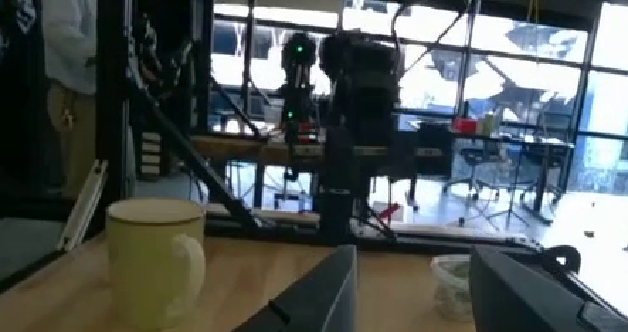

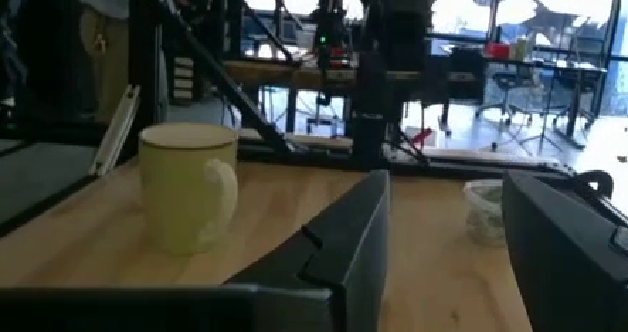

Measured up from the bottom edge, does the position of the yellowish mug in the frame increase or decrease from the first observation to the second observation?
Increase.
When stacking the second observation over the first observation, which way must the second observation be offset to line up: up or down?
Down.
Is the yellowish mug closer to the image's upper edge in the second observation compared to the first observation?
Yes.
